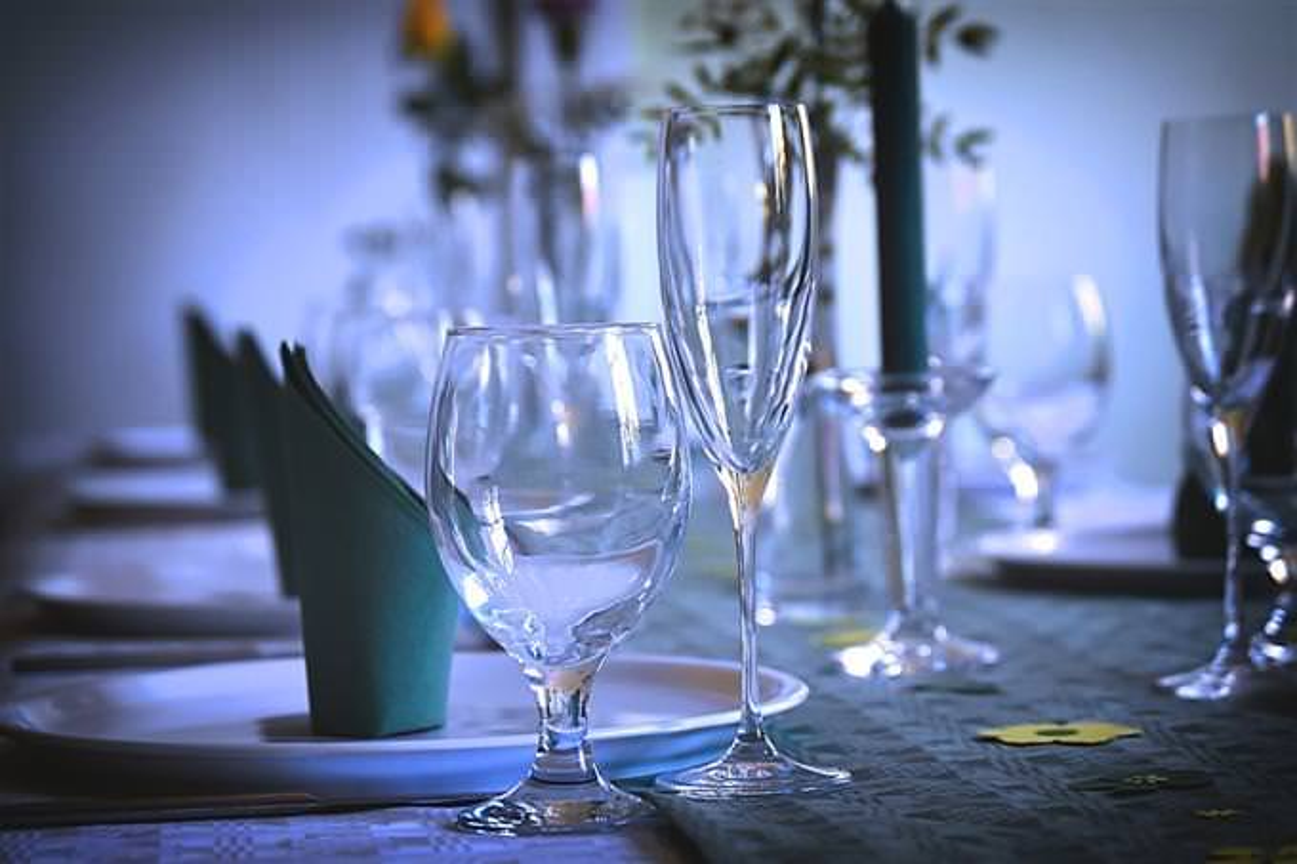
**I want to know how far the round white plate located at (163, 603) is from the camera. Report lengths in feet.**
roughly 5.2 feet

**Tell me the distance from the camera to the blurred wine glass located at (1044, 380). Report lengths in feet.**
roughly 6.3 feet

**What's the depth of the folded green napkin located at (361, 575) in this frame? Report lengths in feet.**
roughly 4.1 feet

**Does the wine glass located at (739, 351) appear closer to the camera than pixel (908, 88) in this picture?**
yep

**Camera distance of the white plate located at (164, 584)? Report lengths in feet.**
roughly 5.7 feet

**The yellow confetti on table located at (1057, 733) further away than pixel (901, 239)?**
nope

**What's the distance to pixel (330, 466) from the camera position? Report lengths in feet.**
roughly 4.1 feet

